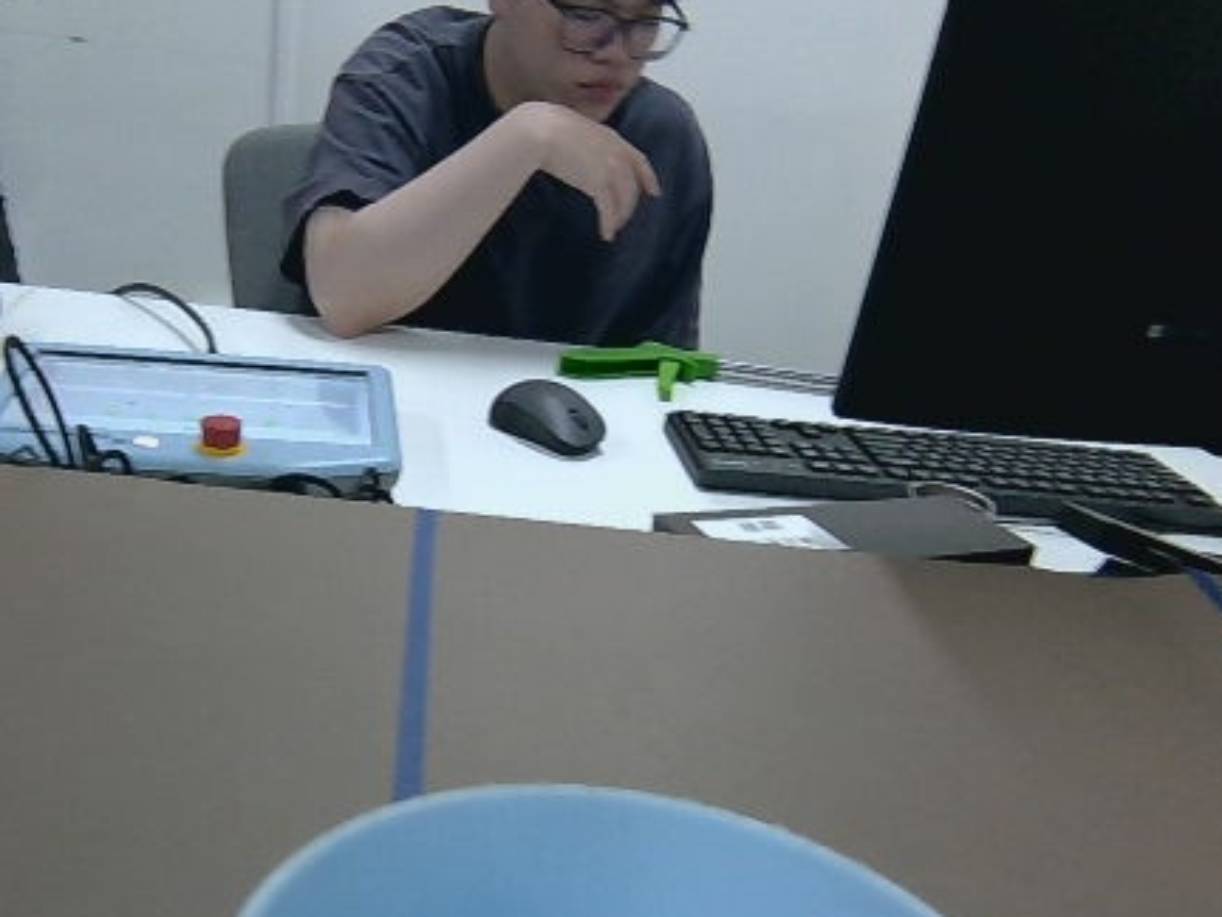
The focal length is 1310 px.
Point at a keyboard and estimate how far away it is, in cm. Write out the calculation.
Location: (728, 448)
Edge pixels: (675, 445), (1210, 496)
Size in pixels = sqrt((1210 - 675)^2 + (496 - 445)^2) = 537 px
Physical size ≈ 43.4 cm
Distance from the camera = focal length * physical size / size in pixels = 1310 * 43.4 / 537 = 105.9 cm
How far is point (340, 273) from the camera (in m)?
1.184
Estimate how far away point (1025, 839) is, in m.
0.453
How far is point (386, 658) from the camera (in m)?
0.517
